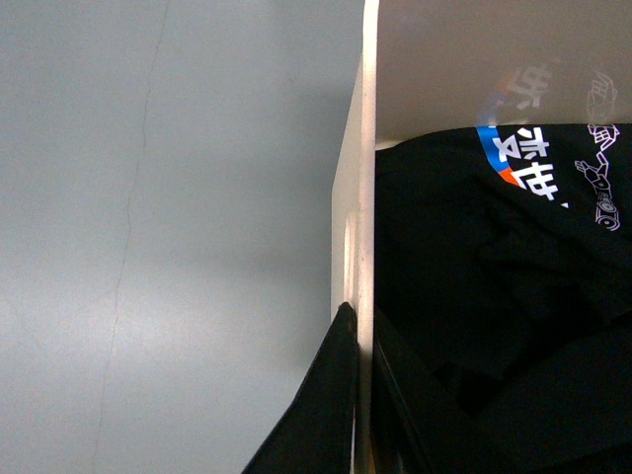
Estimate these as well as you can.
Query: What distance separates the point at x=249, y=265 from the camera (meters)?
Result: Approximately 0.360 m.
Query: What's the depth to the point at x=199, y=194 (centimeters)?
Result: Approximately 36.9 cm.
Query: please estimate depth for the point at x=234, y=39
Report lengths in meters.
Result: Approximately 0.390 m.
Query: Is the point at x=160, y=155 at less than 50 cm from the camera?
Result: Yes.
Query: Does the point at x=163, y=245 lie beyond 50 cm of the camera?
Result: No.
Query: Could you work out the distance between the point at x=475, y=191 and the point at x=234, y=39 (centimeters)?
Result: Approximately 27.8 cm.
